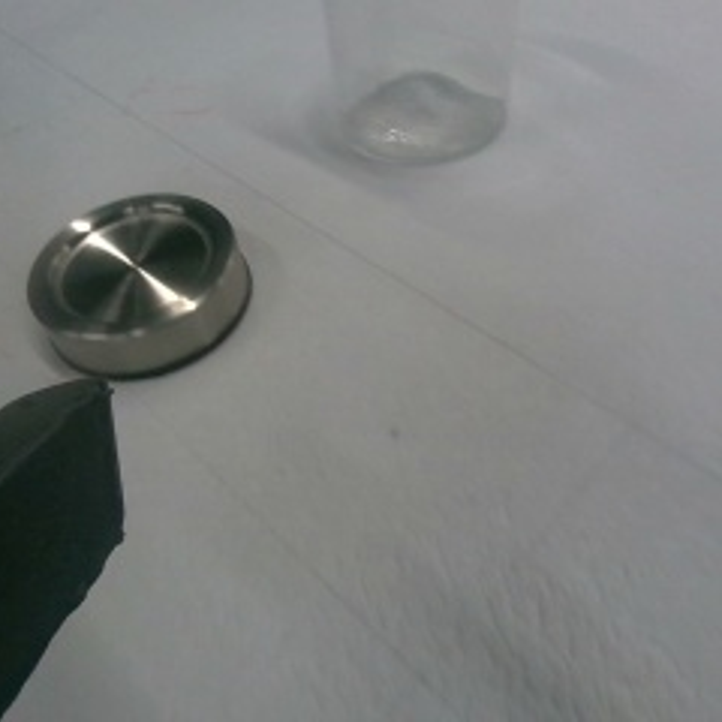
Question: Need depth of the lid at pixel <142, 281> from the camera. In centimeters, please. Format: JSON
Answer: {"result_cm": 21.9}

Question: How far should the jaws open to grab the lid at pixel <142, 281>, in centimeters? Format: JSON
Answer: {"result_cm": 6.8}

